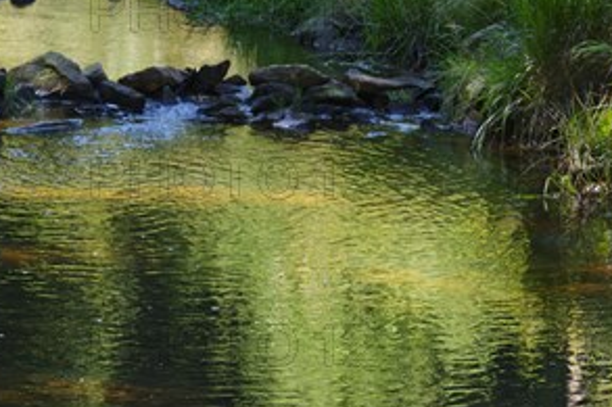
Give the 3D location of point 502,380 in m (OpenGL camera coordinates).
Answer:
(0.64, -0.58, -10.48)

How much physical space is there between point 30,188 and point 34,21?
8.39 meters

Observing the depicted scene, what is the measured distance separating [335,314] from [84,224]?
2.27m

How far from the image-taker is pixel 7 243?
13.0m

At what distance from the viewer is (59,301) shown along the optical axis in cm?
1164

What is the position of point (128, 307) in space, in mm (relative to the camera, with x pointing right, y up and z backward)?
(-643, -378, -11579)

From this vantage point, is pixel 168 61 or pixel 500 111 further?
pixel 168 61

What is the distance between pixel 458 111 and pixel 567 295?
5653 millimetres

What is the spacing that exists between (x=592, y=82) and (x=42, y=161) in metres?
2.89

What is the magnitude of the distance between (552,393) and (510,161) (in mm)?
6456

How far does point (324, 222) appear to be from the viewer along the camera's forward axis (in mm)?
14061

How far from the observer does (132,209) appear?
14.2m

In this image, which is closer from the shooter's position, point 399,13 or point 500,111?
point 500,111

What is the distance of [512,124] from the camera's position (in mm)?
17411

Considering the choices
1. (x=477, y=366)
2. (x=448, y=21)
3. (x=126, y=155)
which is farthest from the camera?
(x=448, y=21)

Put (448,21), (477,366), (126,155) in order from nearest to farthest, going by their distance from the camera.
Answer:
(477,366) < (126,155) < (448,21)

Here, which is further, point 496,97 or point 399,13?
point 399,13

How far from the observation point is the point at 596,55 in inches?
649

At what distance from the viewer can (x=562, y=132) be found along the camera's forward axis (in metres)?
16.3

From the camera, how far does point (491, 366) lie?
1075 centimetres

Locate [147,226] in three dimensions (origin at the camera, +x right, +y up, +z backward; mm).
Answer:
(-679, -98, -13671)

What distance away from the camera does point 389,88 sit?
19.0 metres

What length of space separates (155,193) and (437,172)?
1951mm
